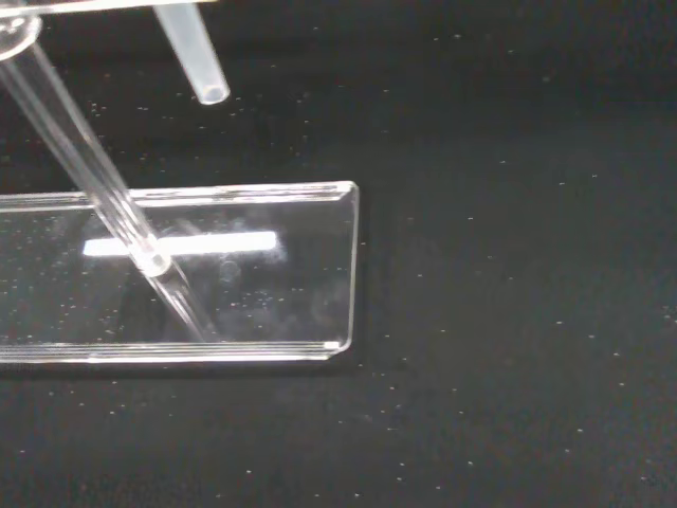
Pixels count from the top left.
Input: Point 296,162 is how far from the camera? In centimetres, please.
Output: 36.0 cm
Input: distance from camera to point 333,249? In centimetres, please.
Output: 32.2 cm
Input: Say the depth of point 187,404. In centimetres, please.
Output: 29.0 cm
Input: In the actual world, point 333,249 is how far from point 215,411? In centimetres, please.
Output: 9.6 cm
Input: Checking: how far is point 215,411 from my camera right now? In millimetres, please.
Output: 287 mm
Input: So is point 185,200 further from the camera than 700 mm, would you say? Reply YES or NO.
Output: NO
